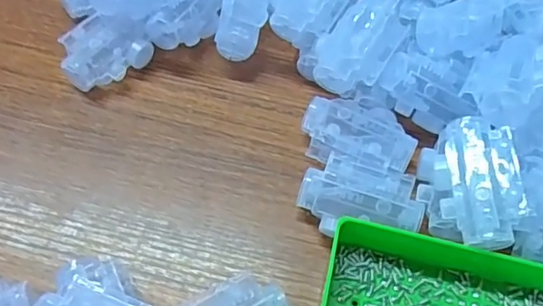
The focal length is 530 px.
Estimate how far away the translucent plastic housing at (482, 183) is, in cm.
28.2
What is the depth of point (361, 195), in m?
0.291
